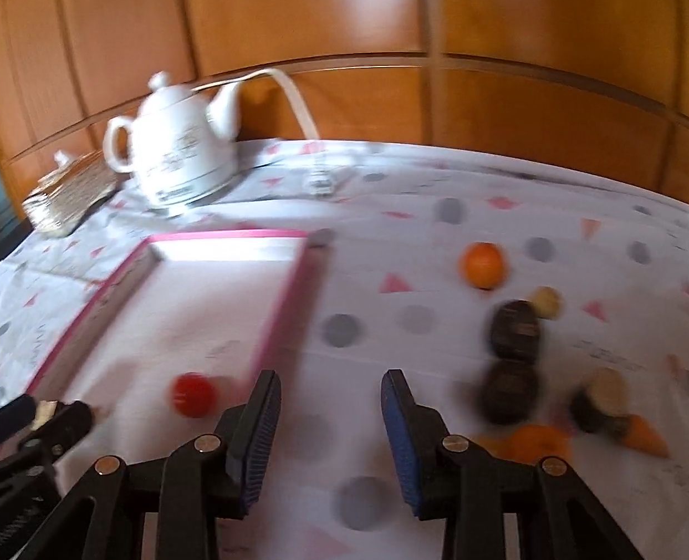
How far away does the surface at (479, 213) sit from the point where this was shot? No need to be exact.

33 centimetres

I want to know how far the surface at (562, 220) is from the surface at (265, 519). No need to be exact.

37 centimetres

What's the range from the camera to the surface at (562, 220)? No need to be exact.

31 centimetres

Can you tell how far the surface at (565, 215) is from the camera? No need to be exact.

31 centimetres

